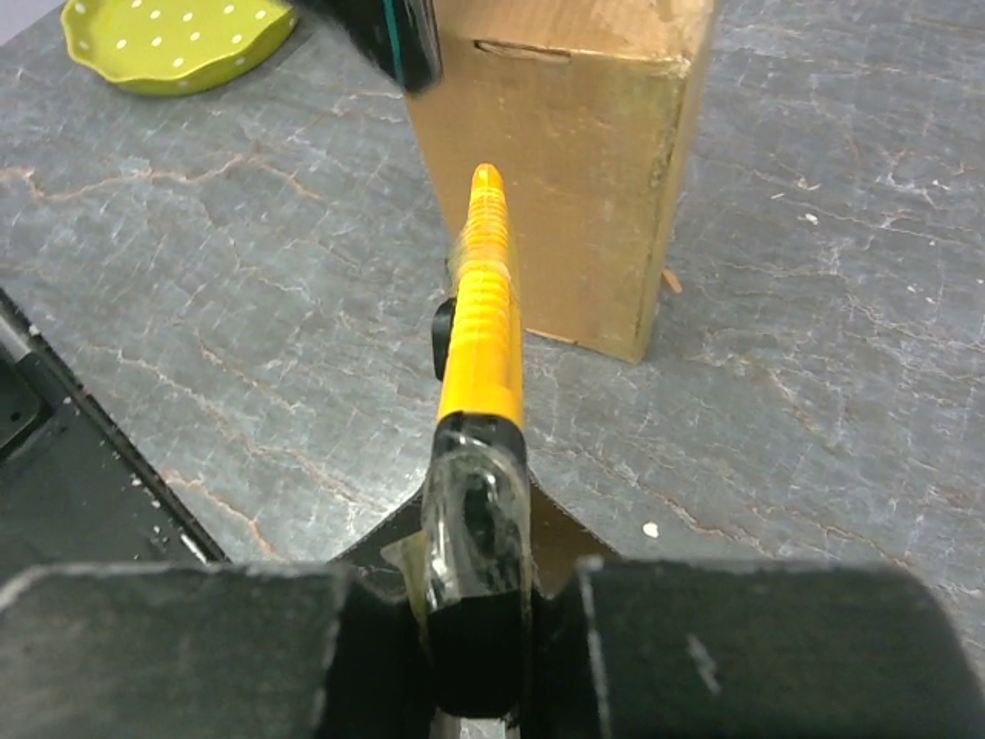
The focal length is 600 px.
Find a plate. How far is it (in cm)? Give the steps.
Pixel: (151, 46)
Opposite edges: (66, 47), (277, 47)
Apparent size = 277 - 66 = 211 px
True size ≈ 15.9 cm
Depth = focal length · true size / apparent size = 600 · 15.9 / 211 = 45.2 cm
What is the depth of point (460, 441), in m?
0.068
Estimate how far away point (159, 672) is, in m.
0.031
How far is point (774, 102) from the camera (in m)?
0.380
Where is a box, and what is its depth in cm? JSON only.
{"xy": [570, 93], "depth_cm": 17.8}
